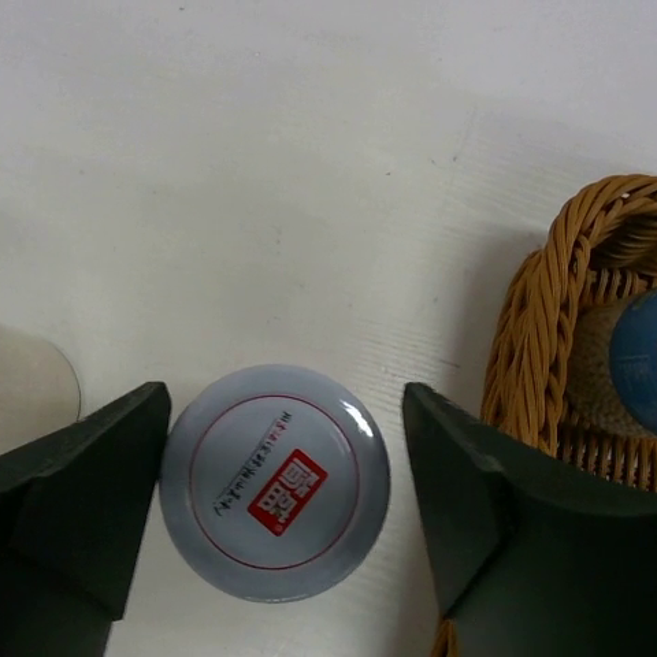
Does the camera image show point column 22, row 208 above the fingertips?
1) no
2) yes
2) yes
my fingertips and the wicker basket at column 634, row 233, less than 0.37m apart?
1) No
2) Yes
2) Yes
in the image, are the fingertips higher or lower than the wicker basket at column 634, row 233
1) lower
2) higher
1) lower
